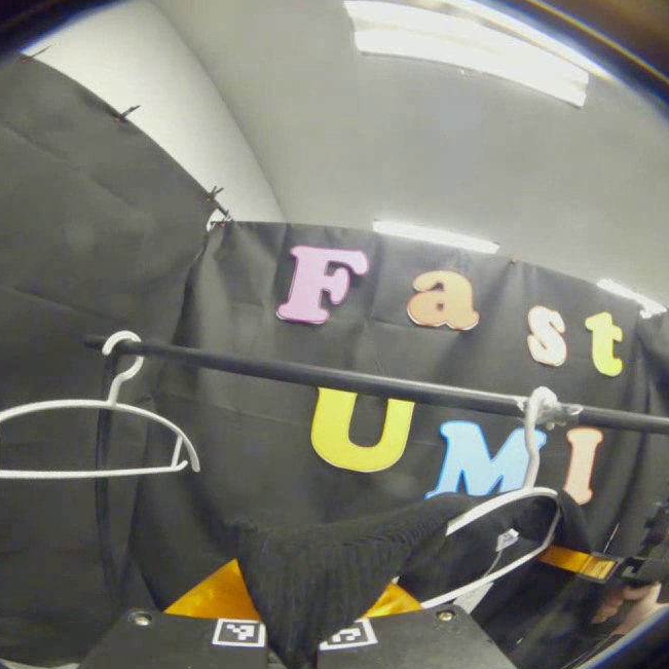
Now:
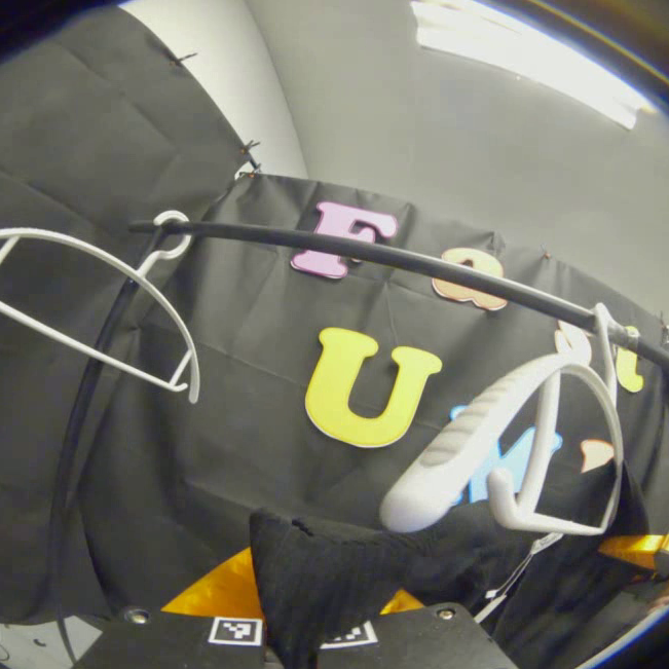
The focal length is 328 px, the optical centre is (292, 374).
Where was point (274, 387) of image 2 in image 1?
[283, 432]
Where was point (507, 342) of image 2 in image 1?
[484, 356]
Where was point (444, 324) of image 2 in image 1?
[423, 350]
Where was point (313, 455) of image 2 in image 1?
[326, 484]
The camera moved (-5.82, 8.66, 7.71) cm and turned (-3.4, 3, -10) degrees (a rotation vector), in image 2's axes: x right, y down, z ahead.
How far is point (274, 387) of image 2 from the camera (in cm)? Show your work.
Match in image 1: (283, 432)
Lens distortion: too large to triangulate
Depth ≈ 81.7 cm
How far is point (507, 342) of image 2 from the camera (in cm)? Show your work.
Match in image 1: (484, 356)
Lens distortion: too large to triangulate
Depth ≈ 78.5 cm
